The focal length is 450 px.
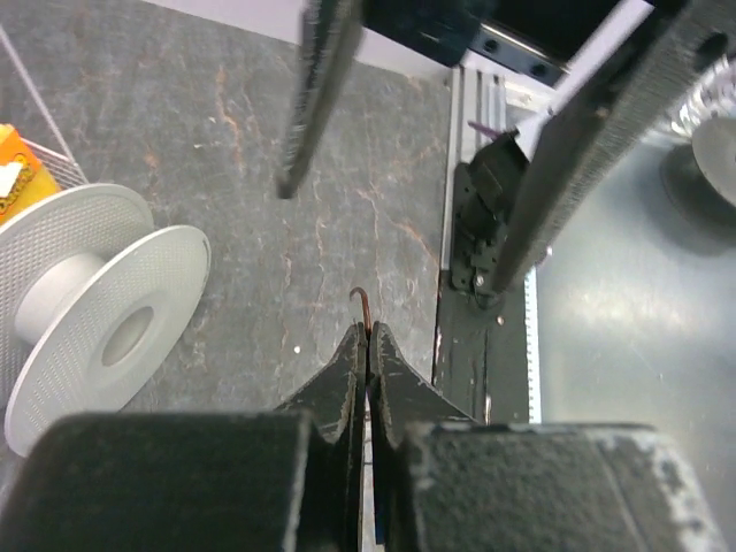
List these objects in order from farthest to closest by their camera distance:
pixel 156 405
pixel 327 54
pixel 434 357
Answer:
pixel 434 357 → pixel 156 405 → pixel 327 54

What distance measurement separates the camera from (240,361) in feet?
1.508

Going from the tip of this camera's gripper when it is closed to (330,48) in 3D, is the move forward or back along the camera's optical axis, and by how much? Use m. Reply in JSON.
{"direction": "back", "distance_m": 0.033}

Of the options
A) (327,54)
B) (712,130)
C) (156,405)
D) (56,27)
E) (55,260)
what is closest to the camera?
(327,54)

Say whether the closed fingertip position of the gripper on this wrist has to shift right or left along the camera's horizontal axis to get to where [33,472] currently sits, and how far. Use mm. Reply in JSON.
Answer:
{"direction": "left", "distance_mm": 21}

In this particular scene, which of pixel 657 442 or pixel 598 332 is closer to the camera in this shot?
pixel 657 442

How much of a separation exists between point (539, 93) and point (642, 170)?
8.23 inches

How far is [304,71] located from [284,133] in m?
0.507

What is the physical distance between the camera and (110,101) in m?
0.557

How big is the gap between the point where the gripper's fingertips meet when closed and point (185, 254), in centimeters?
26.2

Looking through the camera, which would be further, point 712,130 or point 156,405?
point 712,130

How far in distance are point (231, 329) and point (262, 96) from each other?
337 millimetres

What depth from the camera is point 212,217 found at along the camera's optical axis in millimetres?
521

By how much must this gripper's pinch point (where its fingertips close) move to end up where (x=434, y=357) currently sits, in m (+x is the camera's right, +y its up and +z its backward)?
(0.069, -0.071, -0.362)

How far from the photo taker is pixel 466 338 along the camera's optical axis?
52.6 cm

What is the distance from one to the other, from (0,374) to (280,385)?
22.5 cm

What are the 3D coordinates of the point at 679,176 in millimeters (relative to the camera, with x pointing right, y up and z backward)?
(483, 160, -709)

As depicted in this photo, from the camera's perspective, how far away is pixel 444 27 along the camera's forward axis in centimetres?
15.6

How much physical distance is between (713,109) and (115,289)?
921 mm

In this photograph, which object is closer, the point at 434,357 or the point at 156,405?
the point at 156,405

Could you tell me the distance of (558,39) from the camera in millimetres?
160

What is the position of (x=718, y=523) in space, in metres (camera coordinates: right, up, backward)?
(0.382, -0.275, -0.499)

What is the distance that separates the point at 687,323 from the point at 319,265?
1.656ft

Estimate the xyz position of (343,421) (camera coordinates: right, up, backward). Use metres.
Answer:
(-0.005, -0.024, -0.074)

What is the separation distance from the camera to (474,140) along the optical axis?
66.9 centimetres

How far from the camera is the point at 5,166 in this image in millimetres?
368

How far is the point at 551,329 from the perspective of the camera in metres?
0.558
